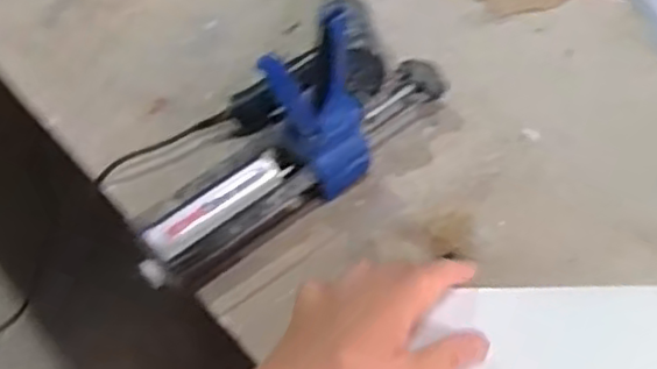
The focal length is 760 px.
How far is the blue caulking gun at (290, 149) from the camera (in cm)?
78.2
